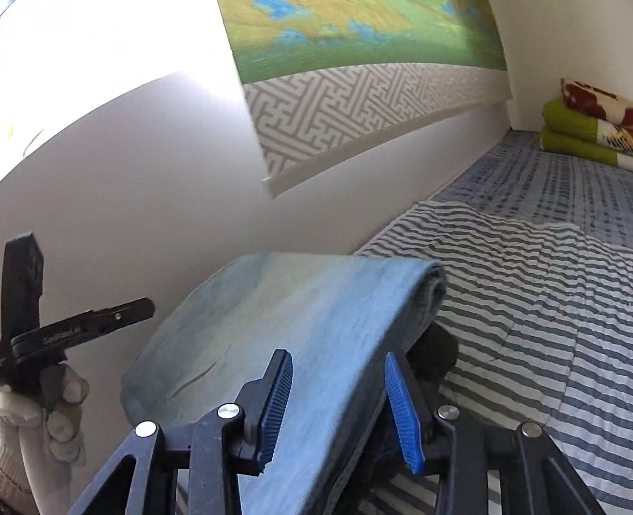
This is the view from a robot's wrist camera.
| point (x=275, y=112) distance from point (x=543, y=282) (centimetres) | 44 |
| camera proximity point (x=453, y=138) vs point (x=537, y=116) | point (x=453, y=138) |
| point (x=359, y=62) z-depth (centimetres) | 40 |
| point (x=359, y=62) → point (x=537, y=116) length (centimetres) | 124 |
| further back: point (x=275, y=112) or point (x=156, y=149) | point (x=275, y=112) |
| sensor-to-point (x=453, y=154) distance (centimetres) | 71 |
